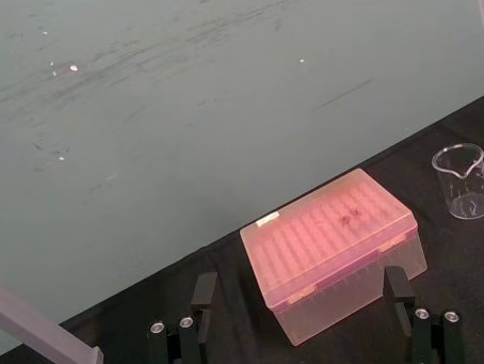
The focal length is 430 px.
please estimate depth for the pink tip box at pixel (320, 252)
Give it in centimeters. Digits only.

30.1

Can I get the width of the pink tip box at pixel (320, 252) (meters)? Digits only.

0.116

